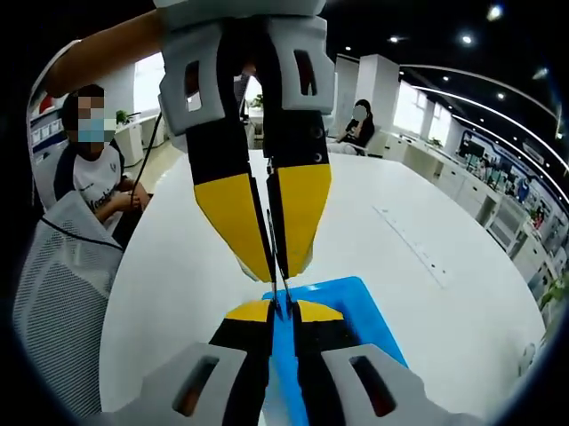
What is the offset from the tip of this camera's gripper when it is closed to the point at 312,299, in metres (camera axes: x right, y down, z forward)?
(0.027, 0.037, 0.084)

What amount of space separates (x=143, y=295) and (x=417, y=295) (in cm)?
43.0

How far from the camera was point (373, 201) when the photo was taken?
49.4 centimetres

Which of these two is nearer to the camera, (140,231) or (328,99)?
(328,99)

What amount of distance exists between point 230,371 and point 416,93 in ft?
19.949

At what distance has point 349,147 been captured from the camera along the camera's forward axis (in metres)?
2.017

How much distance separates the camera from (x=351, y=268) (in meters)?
0.290

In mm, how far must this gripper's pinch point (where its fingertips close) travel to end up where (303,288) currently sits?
71

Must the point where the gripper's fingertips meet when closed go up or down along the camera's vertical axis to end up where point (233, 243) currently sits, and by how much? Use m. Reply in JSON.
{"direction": "up", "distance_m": 0.052}

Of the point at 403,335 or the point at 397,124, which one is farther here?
the point at 397,124

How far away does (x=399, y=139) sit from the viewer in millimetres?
2581

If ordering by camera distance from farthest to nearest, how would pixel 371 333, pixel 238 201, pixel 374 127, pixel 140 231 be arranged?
1. pixel 374 127
2. pixel 140 231
3. pixel 371 333
4. pixel 238 201

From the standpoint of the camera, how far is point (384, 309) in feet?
0.745

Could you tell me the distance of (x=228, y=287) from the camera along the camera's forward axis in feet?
0.786

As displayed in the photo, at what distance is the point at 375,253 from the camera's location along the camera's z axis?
12.73 inches

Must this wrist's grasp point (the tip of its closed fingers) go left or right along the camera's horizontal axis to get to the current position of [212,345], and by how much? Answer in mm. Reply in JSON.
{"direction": "left", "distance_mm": 32}

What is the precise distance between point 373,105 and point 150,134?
4959mm

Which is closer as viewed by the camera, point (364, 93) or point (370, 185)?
point (370, 185)

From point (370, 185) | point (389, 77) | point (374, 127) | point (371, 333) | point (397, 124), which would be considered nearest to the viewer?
point (371, 333)

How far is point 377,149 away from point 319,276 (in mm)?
4189

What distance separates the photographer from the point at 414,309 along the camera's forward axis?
22.2 centimetres

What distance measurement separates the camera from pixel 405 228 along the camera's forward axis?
1.310 ft

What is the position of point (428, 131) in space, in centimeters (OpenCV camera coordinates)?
(432.5, -260.7, 406.1)

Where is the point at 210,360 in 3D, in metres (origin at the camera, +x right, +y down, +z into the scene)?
(-0.027, 0.051, 0.048)

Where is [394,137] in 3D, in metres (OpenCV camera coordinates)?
(1.925, -1.439, 2.751)

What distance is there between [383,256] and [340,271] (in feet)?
0.345

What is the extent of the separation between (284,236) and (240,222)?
0.018 metres
